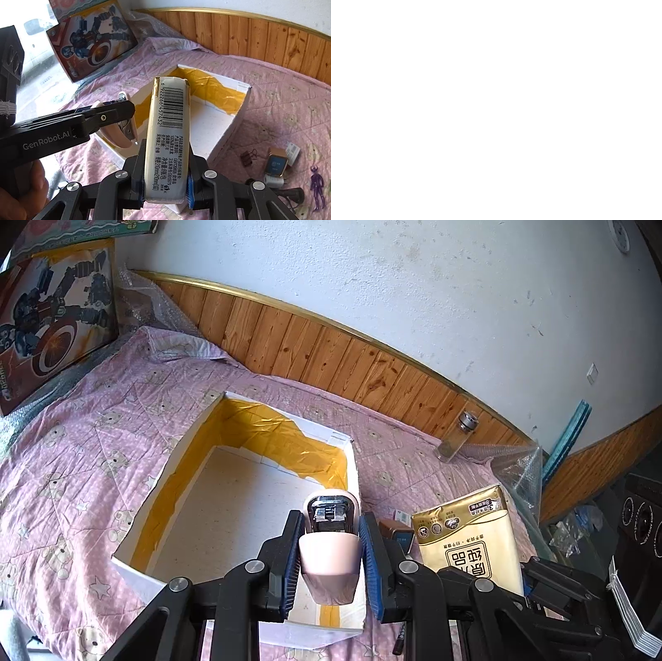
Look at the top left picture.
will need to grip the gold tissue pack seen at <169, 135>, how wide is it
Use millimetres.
25 millimetres
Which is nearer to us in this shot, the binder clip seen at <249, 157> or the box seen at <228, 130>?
the box
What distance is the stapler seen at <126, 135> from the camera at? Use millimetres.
170 millimetres
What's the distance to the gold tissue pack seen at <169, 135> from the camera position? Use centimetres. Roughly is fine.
9 centimetres
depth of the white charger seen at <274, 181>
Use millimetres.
248 millimetres
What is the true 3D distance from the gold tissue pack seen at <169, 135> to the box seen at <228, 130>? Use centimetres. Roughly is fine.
21 centimetres
